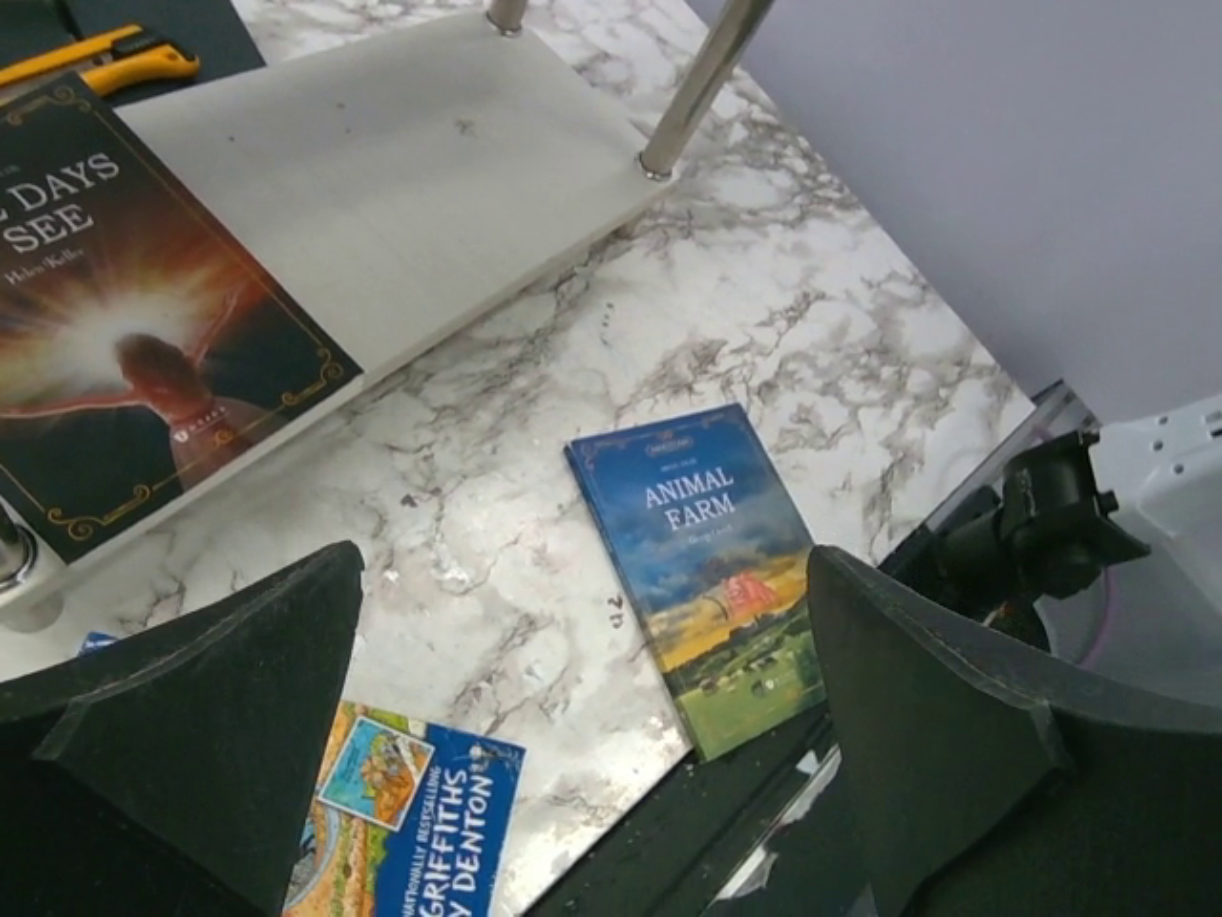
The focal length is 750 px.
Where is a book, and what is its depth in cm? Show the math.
Pixel: (701, 530)
Opposite edges: (655, 423), (786, 718)
Size in the image = √((786 - 655)² + (718 - 423)²) = 323 px
Physical size ≈ 20.7 cm
Distance from the camera = focal length · physical size / size in the image = 750 · 20.7 / 323 = 48.1 cm
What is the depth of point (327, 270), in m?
0.398
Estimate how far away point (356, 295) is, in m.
0.398
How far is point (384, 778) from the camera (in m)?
0.335
